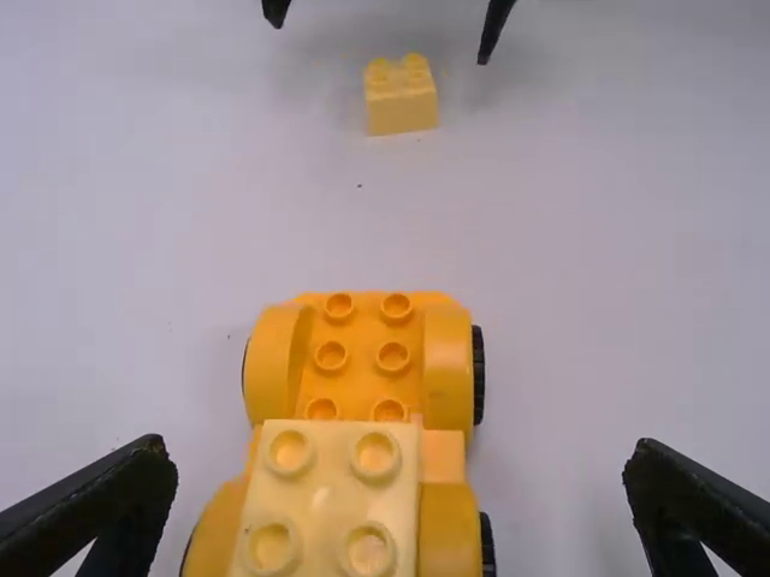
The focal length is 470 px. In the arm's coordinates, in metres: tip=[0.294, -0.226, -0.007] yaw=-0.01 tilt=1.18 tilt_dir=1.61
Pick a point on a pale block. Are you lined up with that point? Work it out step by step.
Pale block: at (341, 499)
Going straight down, the gripper lands at: (397, 463)
Error right in the image ~ -0.010 m
Error up in the image ~ -0.009 m
Image right, in the arm's axes = (cos(yaw), sin(yaw)) = (cos(-0.01), sin(-0.01)) = (1.000, -0.010)
Image up, in the arm's axes = (-sin(yaw), cos(yaw)) = (0.010, 1.000)
Move = error right * image right + error up * image up = -0.010 * (1.000, -0.010) + (-0.009) * (0.010, 1.000) = (-0.010, -0.009) m
Goal = tip + move = (0.294, -0.226) + (-0.010, -0.009) = (0.284, -0.235) m
Distance to move = sqrt((-0.010)**2 + (-0.009)**2) = 0.013 m
Lined up (within 0.02 m)? 0.013 < 0.02, so yes
